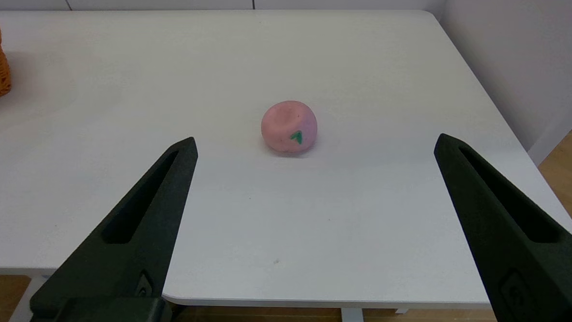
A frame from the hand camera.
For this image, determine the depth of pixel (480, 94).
20.1in

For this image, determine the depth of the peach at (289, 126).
14.3in

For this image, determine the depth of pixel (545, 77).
17.3in

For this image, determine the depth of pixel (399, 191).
14.5in

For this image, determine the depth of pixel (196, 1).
26.0in

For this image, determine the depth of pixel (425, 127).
17.6in

